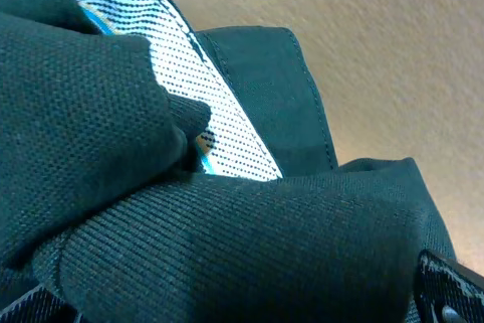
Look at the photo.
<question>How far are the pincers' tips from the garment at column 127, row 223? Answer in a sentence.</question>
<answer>It measures 0.043 m.</answer>
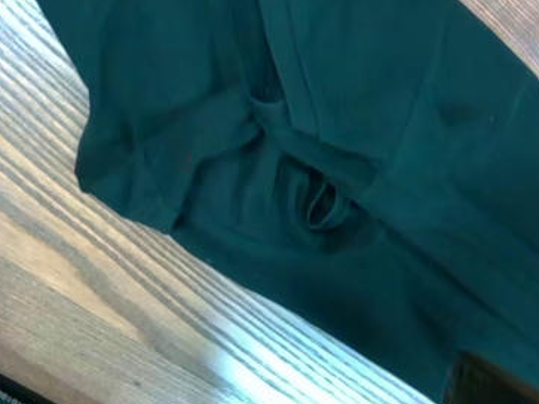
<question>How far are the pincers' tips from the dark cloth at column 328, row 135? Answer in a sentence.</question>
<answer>It measures 0.200 m.</answer>
